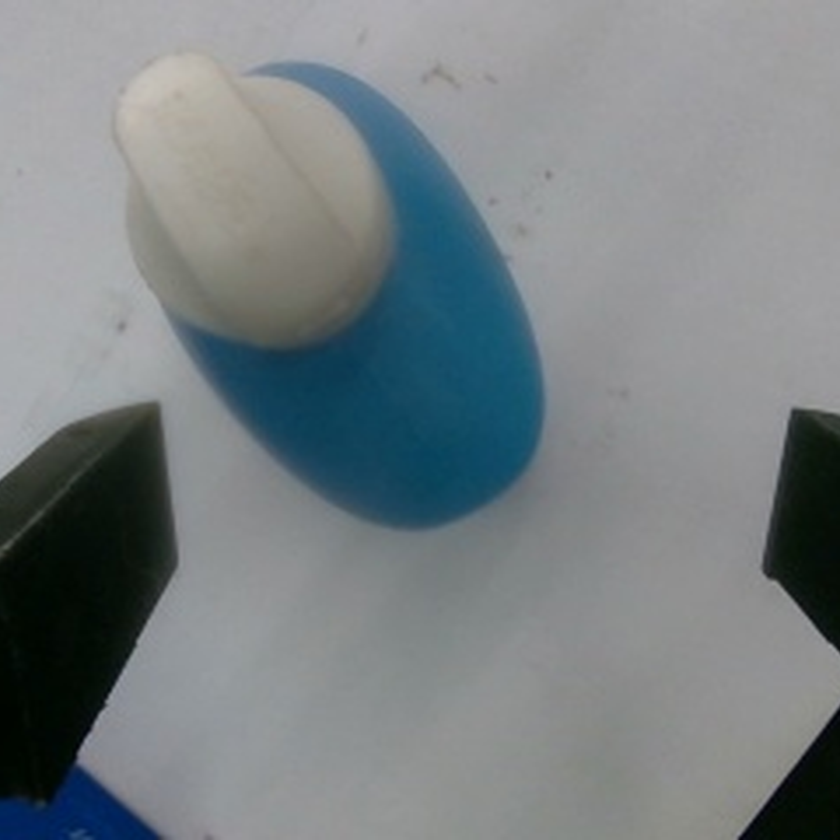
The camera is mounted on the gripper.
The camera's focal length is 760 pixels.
Tell me how wide the white cap at (250, 194) is. In cm, please. Leave out the unit. Answer: 3.1
From the camera, how far is the white cap at (250, 194)? In cm, please. Leave out the unit. Answer: 8.6
